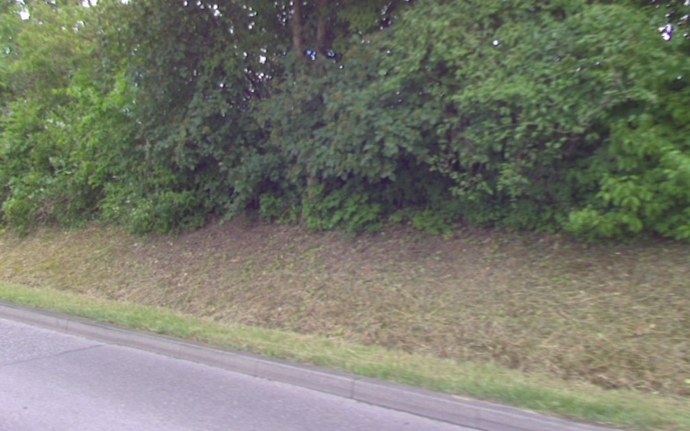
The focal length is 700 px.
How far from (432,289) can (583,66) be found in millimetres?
2528

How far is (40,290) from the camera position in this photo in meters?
9.87

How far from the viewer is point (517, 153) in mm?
6607

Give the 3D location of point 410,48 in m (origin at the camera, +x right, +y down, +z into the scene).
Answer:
(0.63, -1.60, 6.83)

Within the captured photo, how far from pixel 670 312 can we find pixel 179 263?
635 cm

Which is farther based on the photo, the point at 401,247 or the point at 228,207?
the point at 228,207

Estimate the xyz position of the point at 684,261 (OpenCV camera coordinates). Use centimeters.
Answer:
(295, 39, 625)

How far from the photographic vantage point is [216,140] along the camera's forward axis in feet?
30.9

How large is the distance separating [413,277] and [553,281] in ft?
4.89

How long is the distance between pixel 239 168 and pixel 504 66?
4.19m

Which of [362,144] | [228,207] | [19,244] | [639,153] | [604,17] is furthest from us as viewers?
[19,244]

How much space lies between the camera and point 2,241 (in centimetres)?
1381

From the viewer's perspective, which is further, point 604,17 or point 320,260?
point 320,260

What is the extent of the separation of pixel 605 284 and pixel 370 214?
118 inches

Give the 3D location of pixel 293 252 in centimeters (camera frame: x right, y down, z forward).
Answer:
(-66, 46, 885)

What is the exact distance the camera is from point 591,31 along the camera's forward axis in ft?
20.0

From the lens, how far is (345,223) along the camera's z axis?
8.87m

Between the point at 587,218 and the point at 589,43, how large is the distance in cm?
159

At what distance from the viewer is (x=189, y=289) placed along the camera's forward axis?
29.7ft

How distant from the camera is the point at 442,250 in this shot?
767 centimetres

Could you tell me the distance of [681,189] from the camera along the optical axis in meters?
6.16

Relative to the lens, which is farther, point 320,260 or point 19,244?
point 19,244

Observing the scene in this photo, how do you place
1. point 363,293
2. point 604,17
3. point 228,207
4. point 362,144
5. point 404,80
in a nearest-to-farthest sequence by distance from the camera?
point 604,17 < point 404,80 < point 363,293 < point 362,144 < point 228,207
